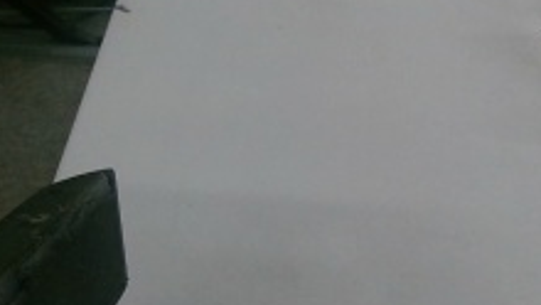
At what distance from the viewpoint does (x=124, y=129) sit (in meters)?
0.211

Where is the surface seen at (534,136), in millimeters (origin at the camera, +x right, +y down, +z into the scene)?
(116, -7, 227)

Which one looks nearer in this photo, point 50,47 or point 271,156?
point 271,156

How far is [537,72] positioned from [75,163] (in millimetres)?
220

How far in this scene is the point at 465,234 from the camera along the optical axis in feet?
0.610

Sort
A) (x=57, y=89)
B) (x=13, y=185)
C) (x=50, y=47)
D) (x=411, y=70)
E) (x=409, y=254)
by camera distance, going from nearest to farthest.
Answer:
(x=409, y=254), (x=411, y=70), (x=13, y=185), (x=57, y=89), (x=50, y=47)

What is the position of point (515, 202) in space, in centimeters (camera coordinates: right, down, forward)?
(9.4, 1.9, 19.9)

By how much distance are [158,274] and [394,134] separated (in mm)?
112

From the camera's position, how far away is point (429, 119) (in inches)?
9.05

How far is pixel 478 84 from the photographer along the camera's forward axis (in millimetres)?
251

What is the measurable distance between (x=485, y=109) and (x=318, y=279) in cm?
12.4

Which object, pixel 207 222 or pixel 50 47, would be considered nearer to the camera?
pixel 207 222

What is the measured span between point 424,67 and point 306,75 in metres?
0.060

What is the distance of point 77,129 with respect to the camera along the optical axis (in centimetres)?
21.0

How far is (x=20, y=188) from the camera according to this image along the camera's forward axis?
1059 millimetres

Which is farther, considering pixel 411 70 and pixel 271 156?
pixel 411 70

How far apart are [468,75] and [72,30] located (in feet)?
4.125

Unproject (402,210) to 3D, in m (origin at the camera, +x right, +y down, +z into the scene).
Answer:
(0.048, 0.021, 0.192)

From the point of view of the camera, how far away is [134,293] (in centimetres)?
16.1

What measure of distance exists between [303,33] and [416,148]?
0.089 m

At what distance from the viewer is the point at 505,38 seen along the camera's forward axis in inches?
11.16

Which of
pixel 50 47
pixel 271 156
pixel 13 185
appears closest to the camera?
pixel 271 156

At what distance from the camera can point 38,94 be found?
1253 mm
